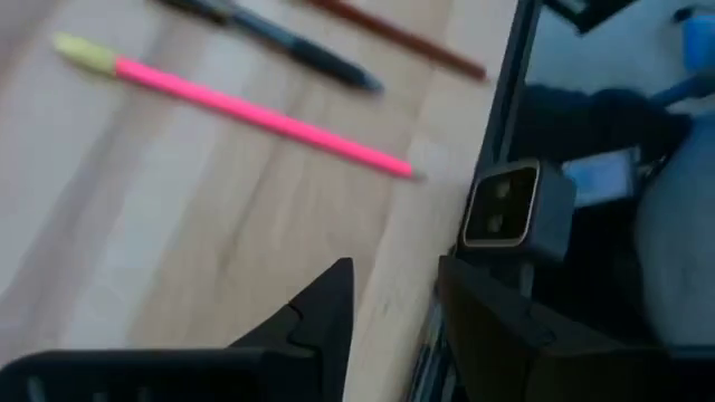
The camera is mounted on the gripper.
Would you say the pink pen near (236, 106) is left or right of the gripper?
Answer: Left
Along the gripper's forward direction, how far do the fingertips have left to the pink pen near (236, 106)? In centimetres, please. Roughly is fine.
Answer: 7 centimetres
